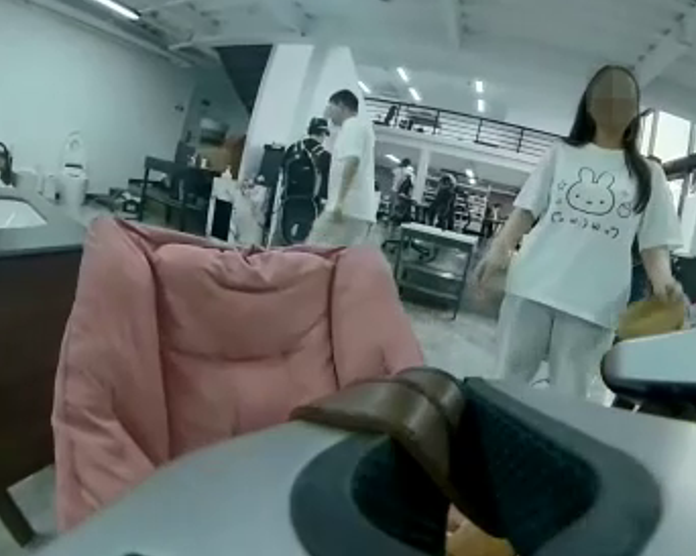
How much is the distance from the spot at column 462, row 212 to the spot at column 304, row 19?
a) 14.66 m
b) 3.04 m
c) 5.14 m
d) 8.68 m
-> b) 3.04 m
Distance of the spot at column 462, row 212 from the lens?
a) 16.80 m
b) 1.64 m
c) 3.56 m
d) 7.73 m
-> c) 3.56 m
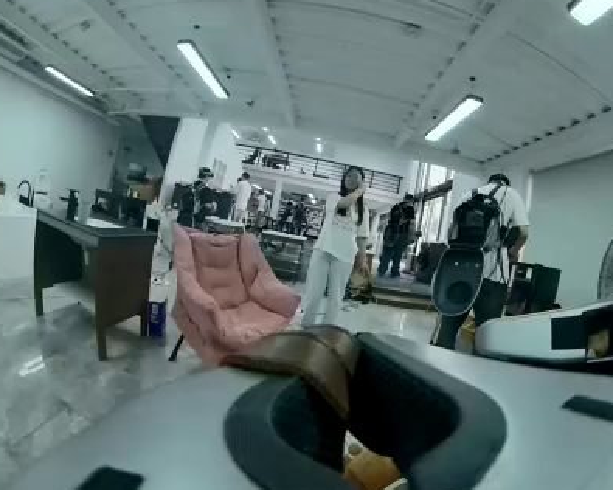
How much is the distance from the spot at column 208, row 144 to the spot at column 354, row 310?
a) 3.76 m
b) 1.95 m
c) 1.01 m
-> a) 3.76 m
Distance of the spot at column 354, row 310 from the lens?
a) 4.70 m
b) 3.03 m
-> b) 3.03 m
